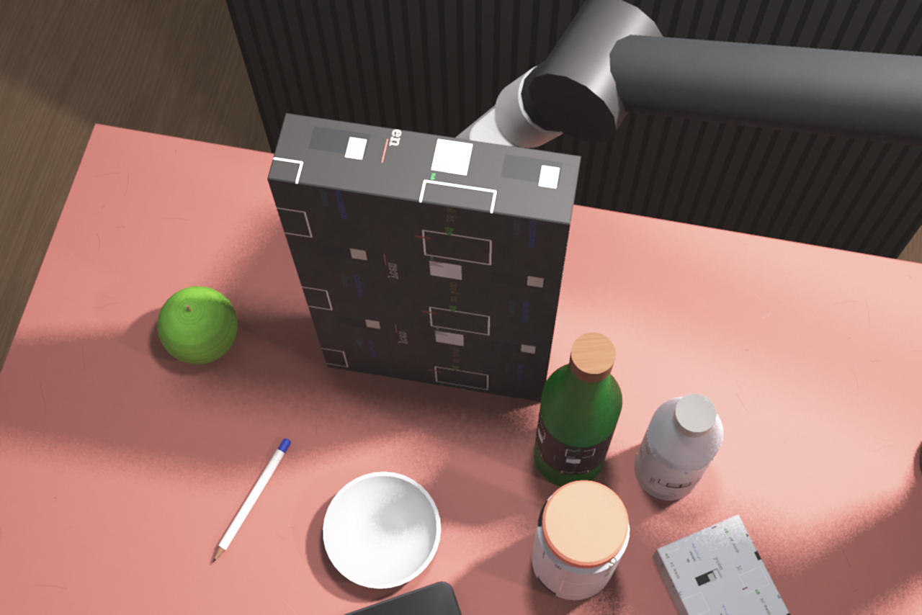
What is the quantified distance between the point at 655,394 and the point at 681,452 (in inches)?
5.56

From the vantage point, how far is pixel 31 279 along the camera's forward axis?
2.072 metres

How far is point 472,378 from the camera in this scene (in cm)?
100.5

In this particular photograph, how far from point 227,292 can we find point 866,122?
0.607 metres

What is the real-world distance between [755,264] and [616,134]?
0.551m

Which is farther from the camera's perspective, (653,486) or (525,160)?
(653,486)

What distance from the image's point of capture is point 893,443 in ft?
3.315

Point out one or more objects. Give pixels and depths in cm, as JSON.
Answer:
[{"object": "jar", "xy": [579, 539], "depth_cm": 85.0}, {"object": "box", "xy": [426, 251], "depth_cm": 79.8}]

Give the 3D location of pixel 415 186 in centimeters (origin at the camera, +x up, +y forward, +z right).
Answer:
(7.5, 74.0, -2.8)

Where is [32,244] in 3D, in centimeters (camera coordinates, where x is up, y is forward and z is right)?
(11.1, 210.0, -75.5)

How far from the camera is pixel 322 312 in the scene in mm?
931

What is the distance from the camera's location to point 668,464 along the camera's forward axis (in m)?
0.911

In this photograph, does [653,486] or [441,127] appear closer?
[653,486]

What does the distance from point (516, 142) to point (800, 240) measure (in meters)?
0.981

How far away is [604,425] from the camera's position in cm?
86.8

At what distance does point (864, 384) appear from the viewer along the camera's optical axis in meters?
1.032

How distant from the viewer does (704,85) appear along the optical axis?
714 mm

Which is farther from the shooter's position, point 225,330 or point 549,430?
point 225,330
